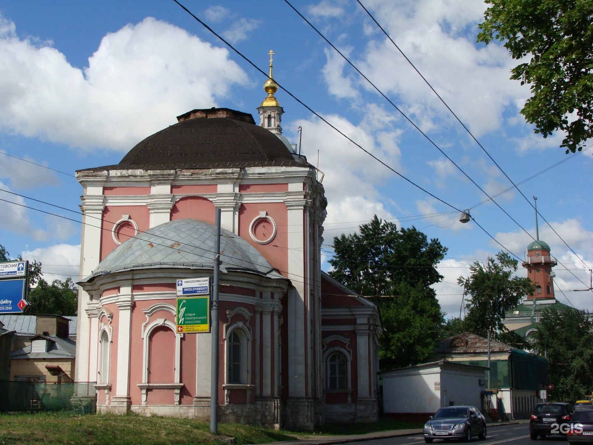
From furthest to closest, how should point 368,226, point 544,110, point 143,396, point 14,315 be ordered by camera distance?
point 368,226 → point 14,315 → point 143,396 → point 544,110

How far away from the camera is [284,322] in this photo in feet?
95.6

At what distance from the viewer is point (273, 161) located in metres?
30.5

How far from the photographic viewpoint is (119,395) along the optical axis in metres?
24.5

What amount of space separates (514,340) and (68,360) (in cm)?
4269

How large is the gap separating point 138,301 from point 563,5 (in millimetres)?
17072

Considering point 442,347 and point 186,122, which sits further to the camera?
point 442,347

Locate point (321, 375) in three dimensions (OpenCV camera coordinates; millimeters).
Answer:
(1160, 6985, 32562)

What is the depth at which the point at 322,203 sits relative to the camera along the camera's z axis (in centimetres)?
3566

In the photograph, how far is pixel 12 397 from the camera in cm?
2498

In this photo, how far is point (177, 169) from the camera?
30.4 metres

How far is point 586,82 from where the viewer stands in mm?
13398

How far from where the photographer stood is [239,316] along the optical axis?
1015 inches

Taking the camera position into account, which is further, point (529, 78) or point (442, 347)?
point (442, 347)

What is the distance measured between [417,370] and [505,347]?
1728 cm

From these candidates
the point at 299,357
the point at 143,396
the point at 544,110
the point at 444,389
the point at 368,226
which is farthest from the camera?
the point at 368,226

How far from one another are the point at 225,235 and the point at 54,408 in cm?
877

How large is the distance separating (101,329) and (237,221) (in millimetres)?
7336

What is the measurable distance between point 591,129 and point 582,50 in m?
1.63

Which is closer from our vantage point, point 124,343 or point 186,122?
point 124,343

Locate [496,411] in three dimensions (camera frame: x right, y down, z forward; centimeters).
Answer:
(1388, 1311, 4938)

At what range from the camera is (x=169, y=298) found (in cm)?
2484

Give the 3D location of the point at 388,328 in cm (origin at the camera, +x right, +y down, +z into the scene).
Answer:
(639, 739, 4959)
